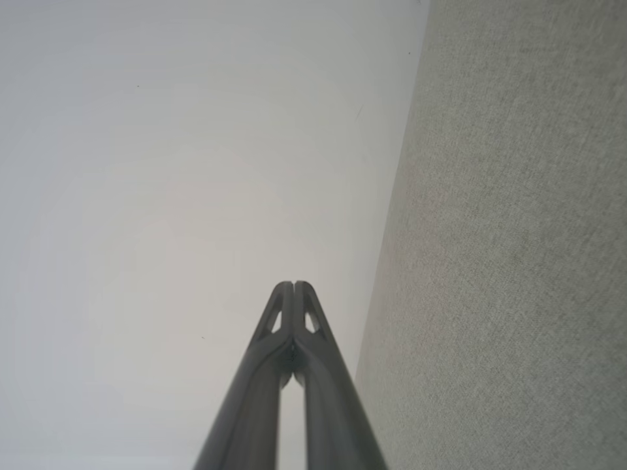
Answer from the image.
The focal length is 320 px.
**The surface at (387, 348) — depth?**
around 354 millimetres

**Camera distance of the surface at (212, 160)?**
around 503 millimetres

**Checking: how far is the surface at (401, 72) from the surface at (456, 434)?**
around 478 millimetres

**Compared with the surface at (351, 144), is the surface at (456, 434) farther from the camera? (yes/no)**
no

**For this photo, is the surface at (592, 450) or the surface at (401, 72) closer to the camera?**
the surface at (592, 450)

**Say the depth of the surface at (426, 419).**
around 254 millimetres

